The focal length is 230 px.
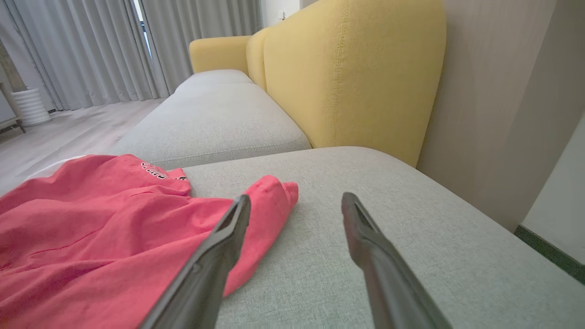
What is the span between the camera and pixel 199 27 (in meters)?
2.871

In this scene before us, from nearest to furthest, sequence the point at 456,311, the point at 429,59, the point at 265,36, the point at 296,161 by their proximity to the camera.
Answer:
the point at 456,311
the point at 296,161
the point at 429,59
the point at 265,36

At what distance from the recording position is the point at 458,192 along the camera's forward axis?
0.592 m

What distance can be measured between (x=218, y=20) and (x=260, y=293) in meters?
3.612

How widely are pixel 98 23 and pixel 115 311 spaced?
3.860 metres

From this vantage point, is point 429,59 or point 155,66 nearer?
point 429,59

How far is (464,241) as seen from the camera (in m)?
0.232

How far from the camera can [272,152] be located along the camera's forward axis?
1.915 feet

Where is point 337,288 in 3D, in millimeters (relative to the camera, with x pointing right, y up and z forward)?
(37, -88, 187)

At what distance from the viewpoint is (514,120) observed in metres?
0.439

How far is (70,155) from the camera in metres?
1.489

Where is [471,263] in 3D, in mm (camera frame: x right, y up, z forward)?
(168, -76, 208)

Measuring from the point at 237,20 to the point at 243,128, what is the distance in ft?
10.200

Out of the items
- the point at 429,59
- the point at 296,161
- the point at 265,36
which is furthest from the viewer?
the point at 265,36

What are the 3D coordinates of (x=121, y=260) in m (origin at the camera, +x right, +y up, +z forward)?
(-0.142, -0.065, 0.183)

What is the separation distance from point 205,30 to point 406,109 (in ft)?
10.770

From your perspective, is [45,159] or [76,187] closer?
[76,187]

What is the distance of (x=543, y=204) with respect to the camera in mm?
594

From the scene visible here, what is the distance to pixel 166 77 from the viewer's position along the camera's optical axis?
3.045m

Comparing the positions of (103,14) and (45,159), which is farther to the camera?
(103,14)

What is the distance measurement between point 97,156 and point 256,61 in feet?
5.055

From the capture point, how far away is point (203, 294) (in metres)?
0.063

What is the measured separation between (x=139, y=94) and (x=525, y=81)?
3.780 m
